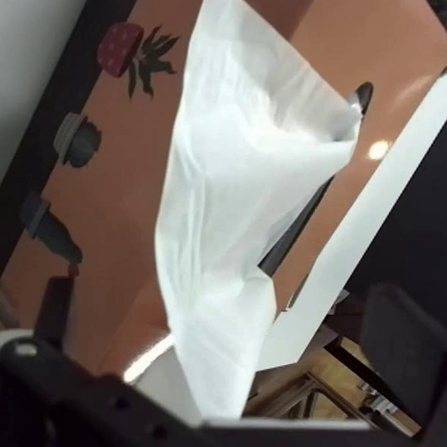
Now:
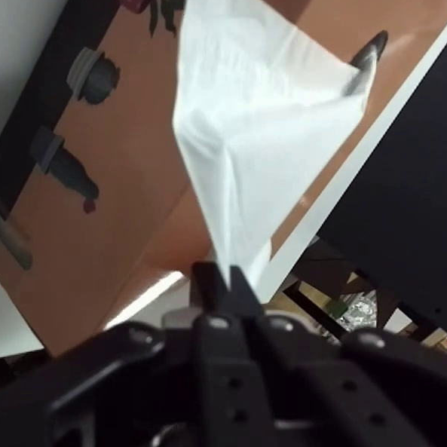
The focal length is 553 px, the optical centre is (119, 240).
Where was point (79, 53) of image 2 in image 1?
[64, 119]
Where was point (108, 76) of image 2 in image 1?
[91, 139]
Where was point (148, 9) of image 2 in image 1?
[127, 72]
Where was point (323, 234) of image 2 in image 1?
[350, 287]
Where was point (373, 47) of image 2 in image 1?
[357, 99]
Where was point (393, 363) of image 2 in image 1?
on the gripper
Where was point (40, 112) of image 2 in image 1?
[29, 177]
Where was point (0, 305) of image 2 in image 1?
hidden
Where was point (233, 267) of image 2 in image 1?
moved
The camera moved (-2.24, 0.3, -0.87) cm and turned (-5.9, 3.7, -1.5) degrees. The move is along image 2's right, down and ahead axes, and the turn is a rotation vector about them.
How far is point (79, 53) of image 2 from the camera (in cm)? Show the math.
Match in image 1: (64, 119)
Lens distortion: small
Without the rotation = (64, 119) rotated by (5.9, -3.7, 1.5) degrees = (30, 54)
Parallax in x = 30 − 79 = -49 px
Pixels from centre = 30 − 119 = -89 px
Depth = (focal length × move right − pixels from centre × move ahead) / parallax = (553 × (-2.24) − (-89) × (-0.87)) / (-49) = (-1238.72 − 77.43) / (-49) = -1316.15 / (-49) = 26.9 cm
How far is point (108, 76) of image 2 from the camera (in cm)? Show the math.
Match in image 1: (91, 139)
Lens distortion: small
Without the rotation = (91, 139) rotated by (5.9, -3.7, 1.5) degrees = (57, 77)
Parallax in x = 57 − 108 = -51 px
Pixels from centre = 57 − 119 = -62 px
Depth = (focal length × move right − pixels from centre × move ahead) / parallax = (553 × (-2.24) − (-62) × (-0.87)) / (-51) = (-1238.72 − 53.94) / (-51) = -1292.66 / (-51) = 25.3 cm
